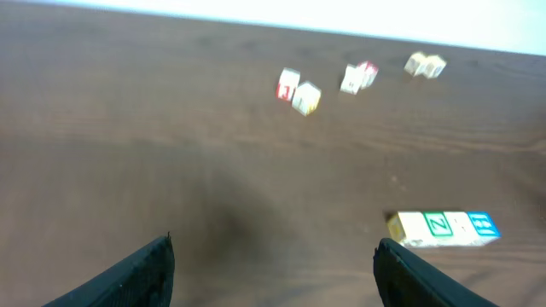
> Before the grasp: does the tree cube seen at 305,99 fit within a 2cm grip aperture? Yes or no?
No.
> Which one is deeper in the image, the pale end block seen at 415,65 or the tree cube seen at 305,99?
The pale end block.
